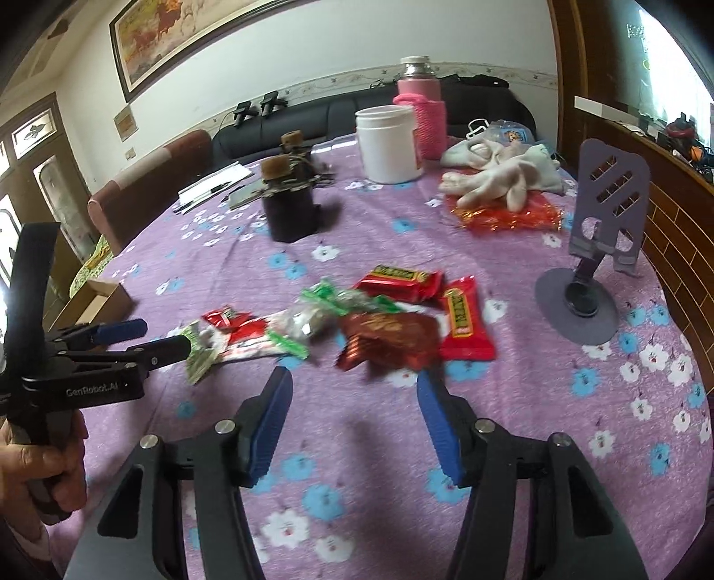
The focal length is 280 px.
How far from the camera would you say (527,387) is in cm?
13.5

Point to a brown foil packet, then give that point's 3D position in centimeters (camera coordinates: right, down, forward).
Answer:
[388,339], at (1.9, 2.2, 15.0)

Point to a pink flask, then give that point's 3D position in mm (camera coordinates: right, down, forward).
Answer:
[422, 116], at (102, -279, 342)

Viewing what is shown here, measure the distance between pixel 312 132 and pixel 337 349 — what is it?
1385 millimetres

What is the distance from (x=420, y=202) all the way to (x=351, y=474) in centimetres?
28.4

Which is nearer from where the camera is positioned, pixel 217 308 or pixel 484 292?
pixel 484 292

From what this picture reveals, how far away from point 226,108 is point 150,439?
2012 millimetres

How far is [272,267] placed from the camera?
0.263 m

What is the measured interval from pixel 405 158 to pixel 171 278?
1.150 ft

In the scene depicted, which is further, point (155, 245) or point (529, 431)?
point (155, 245)

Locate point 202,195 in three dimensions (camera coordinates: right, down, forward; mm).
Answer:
(-351, -241, 527)

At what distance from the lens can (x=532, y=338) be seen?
156 mm

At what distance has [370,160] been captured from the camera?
1.128 ft

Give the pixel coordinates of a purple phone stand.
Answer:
(594, 250)

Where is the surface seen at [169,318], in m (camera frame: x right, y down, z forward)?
(-0.200, 0.020, 0.246)

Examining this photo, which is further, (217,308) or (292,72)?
(292,72)

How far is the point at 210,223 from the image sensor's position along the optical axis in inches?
15.87

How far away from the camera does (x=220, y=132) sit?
4.371ft

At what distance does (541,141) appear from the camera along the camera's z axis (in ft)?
3.134

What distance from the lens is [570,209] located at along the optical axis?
226mm
